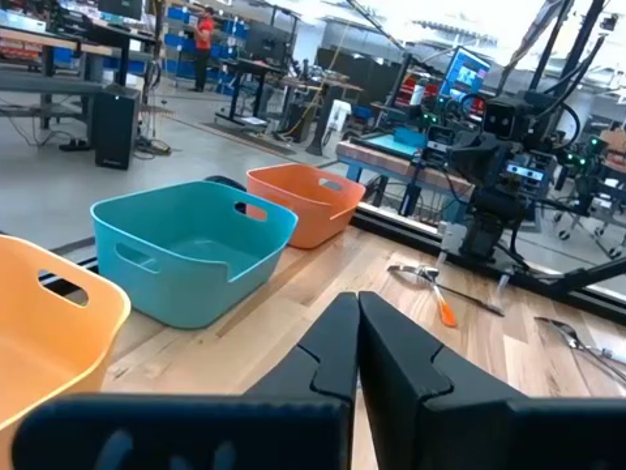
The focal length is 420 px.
(1) Is the yellow bin @ [8, 346] still farther away than 10 cm along the line the tool tip is pointing? Reply YES or NO.
Solution: YES
(2) Do you need to move left to be aligned with the yellow bin @ [8, 346]? Reply YES or NO.
Solution: YES
(3) Is the yellow bin @ [8, 346] higher or lower than the gripper's aim point in the wrist camera, and by what distance?
Solution: down by 12.0 cm
